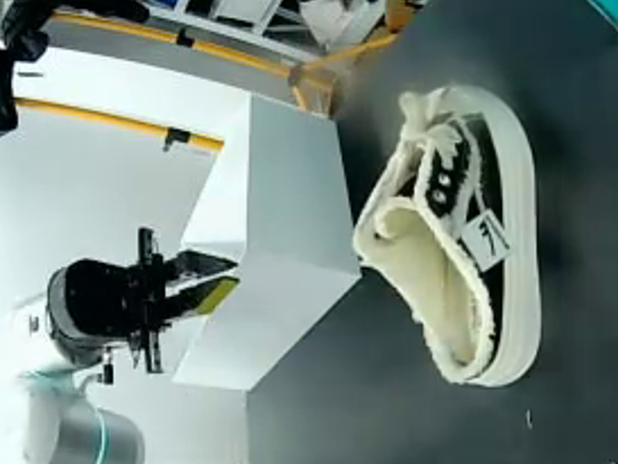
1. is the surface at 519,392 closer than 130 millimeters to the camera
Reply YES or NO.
NO
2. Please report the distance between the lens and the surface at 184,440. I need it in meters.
1.520 meters
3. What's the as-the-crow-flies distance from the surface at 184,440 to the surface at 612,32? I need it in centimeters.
164.8 centimeters
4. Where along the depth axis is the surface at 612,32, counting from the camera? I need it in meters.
0.300 meters
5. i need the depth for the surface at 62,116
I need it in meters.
1.888 meters
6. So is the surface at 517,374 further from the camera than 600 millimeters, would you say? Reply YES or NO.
NO
